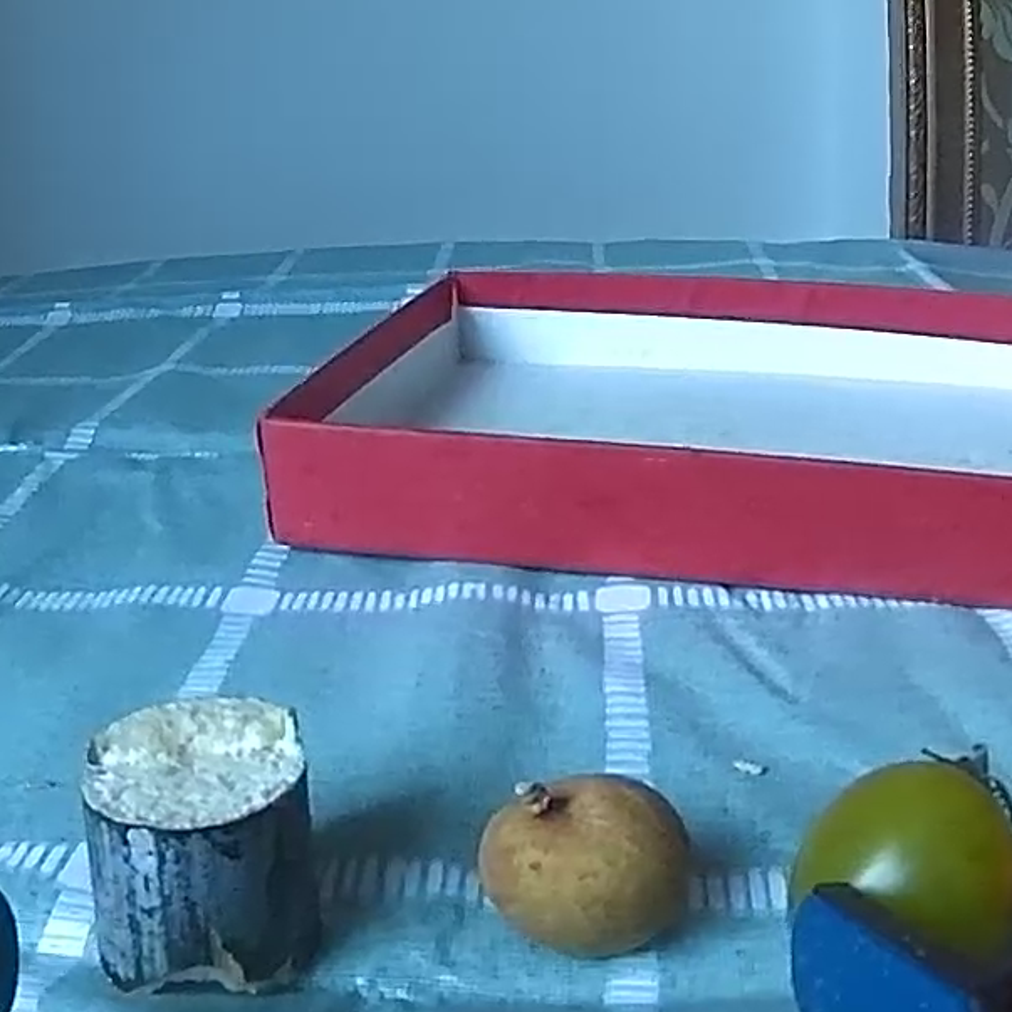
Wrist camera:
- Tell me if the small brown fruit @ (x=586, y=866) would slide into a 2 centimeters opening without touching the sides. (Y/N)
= N
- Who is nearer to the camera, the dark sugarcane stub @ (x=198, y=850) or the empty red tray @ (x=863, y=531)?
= dark sugarcane stub
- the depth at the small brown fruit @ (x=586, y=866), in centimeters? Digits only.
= 17.0
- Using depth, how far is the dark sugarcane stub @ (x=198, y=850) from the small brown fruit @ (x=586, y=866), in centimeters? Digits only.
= 5.3
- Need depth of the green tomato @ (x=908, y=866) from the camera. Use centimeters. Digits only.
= 15.2
